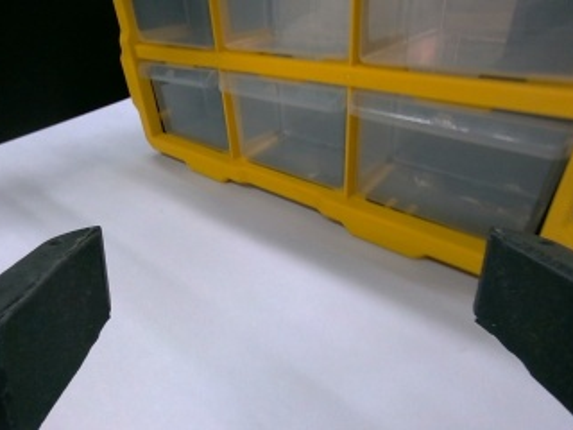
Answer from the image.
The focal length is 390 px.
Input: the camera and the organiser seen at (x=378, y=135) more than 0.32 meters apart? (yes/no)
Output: No
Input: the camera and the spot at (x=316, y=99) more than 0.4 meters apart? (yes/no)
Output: No
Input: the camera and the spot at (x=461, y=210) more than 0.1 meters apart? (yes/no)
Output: Yes
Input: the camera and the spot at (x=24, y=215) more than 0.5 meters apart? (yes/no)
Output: No
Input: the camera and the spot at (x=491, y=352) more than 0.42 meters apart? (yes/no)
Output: No
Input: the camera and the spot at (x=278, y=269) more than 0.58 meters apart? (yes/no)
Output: No
